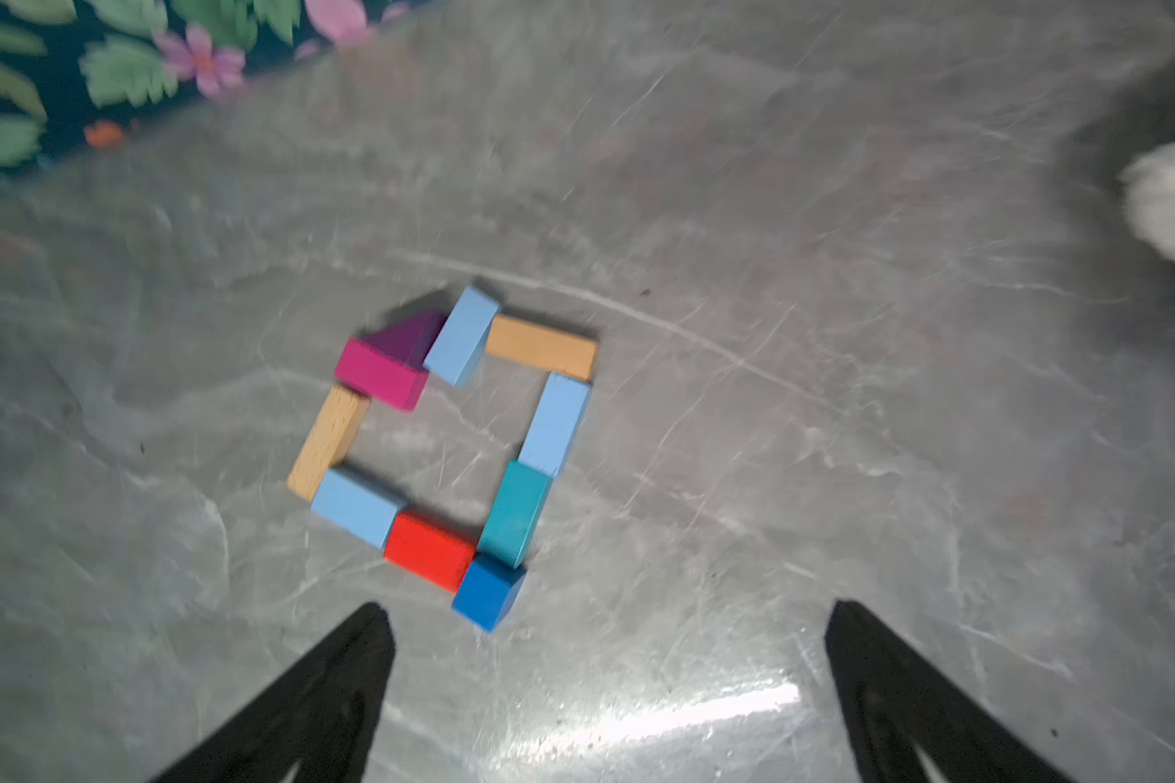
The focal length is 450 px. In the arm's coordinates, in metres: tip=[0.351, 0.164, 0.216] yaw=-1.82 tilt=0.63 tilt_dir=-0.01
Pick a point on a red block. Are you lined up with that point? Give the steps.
Red block: pixel (427, 550)
Where the gripper would land if it went straight down: (647, 509)
Offset right in the picture: about -0.146 m
Offset up in the picture: about -0.029 m
Picture right, in the arm's axes = (cos(yaw), sin(yaw)) = (cos(-1.82), sin(-1.82)) = (-0.247, -0.969)
Picture up, in the arm's axes = (-sin(yaw), cos(yaw)) = (0.969, -0.247)
Move = offset right * picture right + offset up * picture up = -0.146 * (-0.247, -0.969) + (-0.029) * (0.969, -0.247) = (0.008, 0.149) m
Target = tip + move = (0.351, 0.164) + (0.008, 0.149) = (0.359, 0.313) m
Distance to move = sqrt(0.008^2 + 0.149^2) = 0.149 m
Lined up (within 0.02 m)? 0.149 >= 0.02, so no
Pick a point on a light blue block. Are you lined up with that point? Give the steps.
Light blue block: pixel (360, 508)
Where the gripper would land if it went straight down: (647, 509)
Offset right in the picture: about -0.197 m
Offset up in the picture: about -0.005 m
Picture right, in the arm's axes = (cos(yaw), sin(yaw)) = (cos(-1.82), sin(-1.82)) = (-0.247, -0.969)
Picture up, in the arm's axes = (-sin(yaw), cos(yaw)) = (0.969, -0.247)
Move = offset right * picture right + offset up * picture up = -0.197 * (-0.247, -0.969) + (-0.005) * (0.969, -0.247) = (0.044, 0.192) m
Target = tip + move = (0.351, 0.164) + (0.044, 0.192) = (0.395, 0.356) m
Distance to move = sqrt(0.044^2 + 0.192^2) = 0.197 m
Lined up (within 0.02 m)? 0.197 >= 0.02, so no
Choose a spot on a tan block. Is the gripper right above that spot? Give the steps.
Tan block: pixel (338, 421)
Where the gripper would land if it went straight down: (647, 509)
Offset right in the picture: about -0.218 m
Offset up in the picture: about 0.051 m
Picture right, in the arm's axes = (cos(yaw), sin(yaw)) = (cos(-1.82), sin(-1.82)) = (-0.247, -0.969)
Picture up, in the arm's axes = (-sin(yaw), cos(yaw)) = (0.969, -0.247)
Move = offset right * picture right + offset up * picture up = -0.218 * (-0.247, -0.969) + 0.051 * (0.969, -0.247) = (0.103, 0.199) m
Target = tip + move = (0.351, 0.164) + (0.103, 0.199) = (0.454, 0.363) m
Distance to move = sqrt(0.103^2 + 0.199^2) = 0.224 m
Lined up (within 0.02 m)? 0.224 >= 0.02, so no
